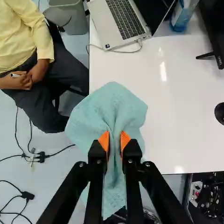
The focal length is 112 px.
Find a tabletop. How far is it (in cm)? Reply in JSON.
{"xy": [183, 135], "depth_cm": 38.0}
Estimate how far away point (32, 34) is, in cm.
62.3
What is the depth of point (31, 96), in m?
0.653
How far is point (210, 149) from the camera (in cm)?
36.3
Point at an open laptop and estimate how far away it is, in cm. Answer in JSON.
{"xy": [123, 25], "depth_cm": 50.2}
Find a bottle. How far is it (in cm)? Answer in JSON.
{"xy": [181, 17], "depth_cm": 43.6}
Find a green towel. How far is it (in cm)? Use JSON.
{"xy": [116, 105], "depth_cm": 19.4}
